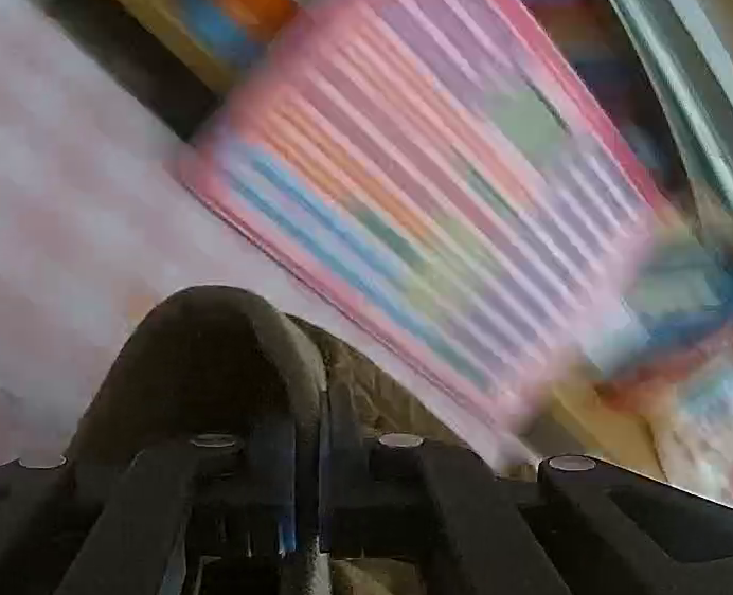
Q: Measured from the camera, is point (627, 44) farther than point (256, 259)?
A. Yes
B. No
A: A. Yes
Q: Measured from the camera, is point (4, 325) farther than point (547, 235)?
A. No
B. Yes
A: A. No
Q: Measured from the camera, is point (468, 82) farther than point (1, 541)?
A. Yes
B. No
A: A. Yes
